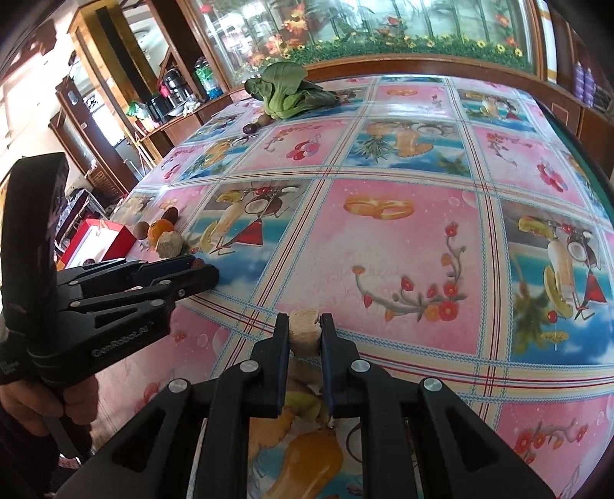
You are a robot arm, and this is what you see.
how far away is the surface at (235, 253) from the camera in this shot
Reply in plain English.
About 18.0 cm from the camera.
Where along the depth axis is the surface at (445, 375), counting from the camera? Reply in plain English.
Looks like 8.8 cm.
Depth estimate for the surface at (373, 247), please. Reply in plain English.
Estimated at 14.3 cm.
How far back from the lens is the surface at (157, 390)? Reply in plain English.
It's about 12.4 cm away.
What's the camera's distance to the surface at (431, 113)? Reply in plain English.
23.3 cm, roughly.
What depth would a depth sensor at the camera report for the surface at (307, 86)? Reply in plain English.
About 29.3 cm from the camera.
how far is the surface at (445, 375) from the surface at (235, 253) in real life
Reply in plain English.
Just about 16.3 cm.
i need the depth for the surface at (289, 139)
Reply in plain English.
Depth: 27.9 cm.
